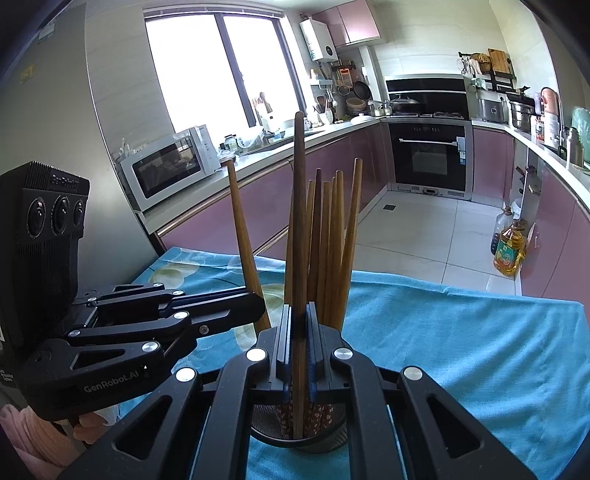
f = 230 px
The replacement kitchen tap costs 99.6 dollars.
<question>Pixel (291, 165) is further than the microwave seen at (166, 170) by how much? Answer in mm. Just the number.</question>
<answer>299</answer>
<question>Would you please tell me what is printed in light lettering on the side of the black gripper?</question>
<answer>The word "GenRobot" appears to be printed on it, followed by smaller characters.</answer>
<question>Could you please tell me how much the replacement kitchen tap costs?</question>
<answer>99.6 dollars</answer>
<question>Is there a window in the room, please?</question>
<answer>Yes, there is a bright window above the counter.</answer>
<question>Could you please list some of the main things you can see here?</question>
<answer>Chopsticks, mesh holder, tablecloth, microwave, oven, cabinets, bottles, gripper</answer>
